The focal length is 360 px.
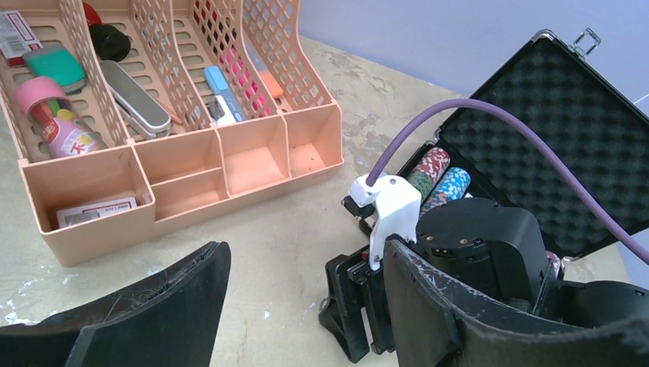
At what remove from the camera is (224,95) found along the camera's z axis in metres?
0.484

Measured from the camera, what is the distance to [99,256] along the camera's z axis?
0.348 m

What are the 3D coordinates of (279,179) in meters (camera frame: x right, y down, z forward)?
(-0.055, -0.005, 0.445)

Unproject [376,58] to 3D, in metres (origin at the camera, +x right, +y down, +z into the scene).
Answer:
(0.097, -0.235, 0.687)

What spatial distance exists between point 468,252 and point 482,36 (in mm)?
563

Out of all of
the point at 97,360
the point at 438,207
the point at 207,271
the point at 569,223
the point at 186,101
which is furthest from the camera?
the point at 569,223

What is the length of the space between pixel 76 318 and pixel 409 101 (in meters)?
0.660

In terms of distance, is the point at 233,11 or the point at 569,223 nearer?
the point at 233,11

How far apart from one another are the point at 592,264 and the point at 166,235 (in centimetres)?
71.9

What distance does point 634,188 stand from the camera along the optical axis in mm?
484

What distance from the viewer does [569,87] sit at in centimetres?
46.9

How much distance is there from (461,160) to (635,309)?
39.2 cm

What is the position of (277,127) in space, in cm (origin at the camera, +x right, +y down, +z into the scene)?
(-5.6, -6.6, 42.7)

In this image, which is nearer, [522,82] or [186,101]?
[186,101]

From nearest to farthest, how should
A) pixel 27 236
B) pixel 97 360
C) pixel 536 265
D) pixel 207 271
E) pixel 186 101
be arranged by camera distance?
pixel 97 360 < pixel 207 271 < pixel 536 265 < pixel 27 236 < pixel 186 101

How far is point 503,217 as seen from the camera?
21.6 cm

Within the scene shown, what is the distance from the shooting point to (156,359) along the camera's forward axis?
0.276 ft

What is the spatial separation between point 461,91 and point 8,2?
28.68 inches

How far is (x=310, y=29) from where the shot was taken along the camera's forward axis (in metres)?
0.634

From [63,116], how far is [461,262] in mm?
388

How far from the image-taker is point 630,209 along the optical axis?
1.631ft

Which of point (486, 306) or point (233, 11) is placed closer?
point (486, 306)

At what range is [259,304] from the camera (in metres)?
0.391
